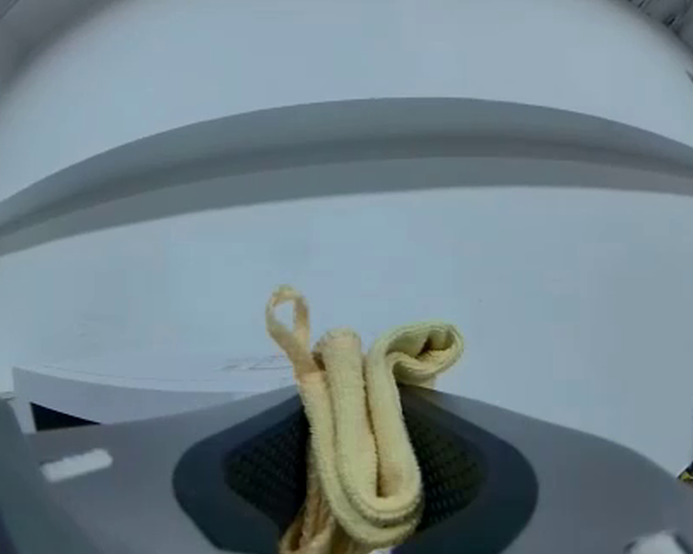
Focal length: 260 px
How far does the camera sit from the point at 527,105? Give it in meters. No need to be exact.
0.47 m
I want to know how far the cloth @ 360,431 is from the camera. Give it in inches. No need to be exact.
3 in
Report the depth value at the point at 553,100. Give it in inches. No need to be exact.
19 in
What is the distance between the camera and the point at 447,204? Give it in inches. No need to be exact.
24 in
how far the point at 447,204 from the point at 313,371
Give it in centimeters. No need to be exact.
62 cm
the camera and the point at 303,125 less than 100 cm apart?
yes
